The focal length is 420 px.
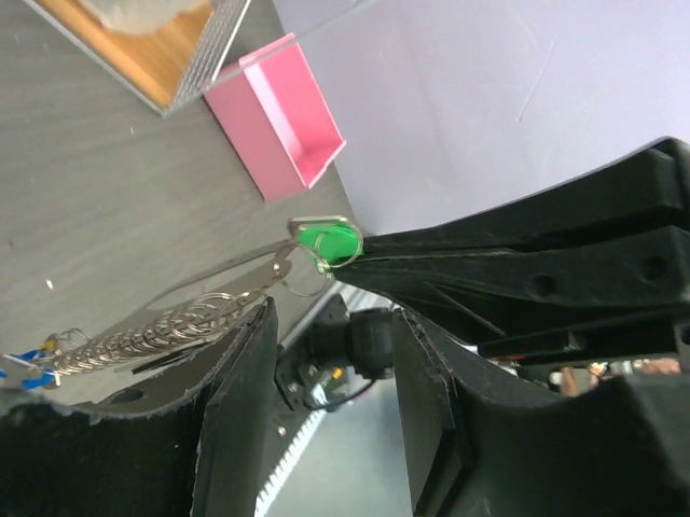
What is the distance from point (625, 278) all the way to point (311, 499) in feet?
1.732

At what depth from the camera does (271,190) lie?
559mm

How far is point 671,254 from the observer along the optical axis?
125 mm

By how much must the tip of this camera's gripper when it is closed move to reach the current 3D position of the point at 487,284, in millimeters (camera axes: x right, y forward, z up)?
(56, 7, 9)

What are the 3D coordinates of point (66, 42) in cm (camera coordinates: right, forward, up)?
(-25.2, 37.7, 19.7)

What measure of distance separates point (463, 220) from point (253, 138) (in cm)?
40.8

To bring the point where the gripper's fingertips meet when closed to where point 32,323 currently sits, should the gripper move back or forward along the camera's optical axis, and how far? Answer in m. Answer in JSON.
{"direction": "forward", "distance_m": 0.167}

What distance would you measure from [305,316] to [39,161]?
1.197ft

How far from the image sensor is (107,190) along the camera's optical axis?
1.266 feet

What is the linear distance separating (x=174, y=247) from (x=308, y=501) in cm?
36.4

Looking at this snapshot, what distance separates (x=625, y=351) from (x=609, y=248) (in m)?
0.047

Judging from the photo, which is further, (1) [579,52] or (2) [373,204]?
(2) [373,204]

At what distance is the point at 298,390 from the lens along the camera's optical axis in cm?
55.0

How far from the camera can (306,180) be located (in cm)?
55.7

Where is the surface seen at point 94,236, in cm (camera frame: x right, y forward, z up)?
(-22.1, 36.8, 2.1)

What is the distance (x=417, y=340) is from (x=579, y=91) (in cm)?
65.9

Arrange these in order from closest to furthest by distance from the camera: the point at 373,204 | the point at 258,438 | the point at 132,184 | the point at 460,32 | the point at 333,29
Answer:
the point at 258,438, the point at 132,184, the point at 460,32, the point at 333,29, the point at 373,204

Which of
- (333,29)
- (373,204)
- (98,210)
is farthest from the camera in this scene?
(373,204)

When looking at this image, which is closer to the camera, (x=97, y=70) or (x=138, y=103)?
(x=97, y=70)

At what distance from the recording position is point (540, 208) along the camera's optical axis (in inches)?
6.13

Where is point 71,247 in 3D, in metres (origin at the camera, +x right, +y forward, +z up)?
(-0.229, 0.351, 0.011)

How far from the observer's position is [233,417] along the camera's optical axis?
0.081m

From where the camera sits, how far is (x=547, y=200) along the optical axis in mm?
155

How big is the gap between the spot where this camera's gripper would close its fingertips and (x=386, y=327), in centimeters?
37.5

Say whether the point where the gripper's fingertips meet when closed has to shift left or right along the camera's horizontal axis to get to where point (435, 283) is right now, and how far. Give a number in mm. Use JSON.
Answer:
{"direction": "right", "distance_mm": 40}

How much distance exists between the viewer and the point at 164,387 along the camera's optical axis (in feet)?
0.247

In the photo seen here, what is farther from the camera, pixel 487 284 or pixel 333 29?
pixel 333 29
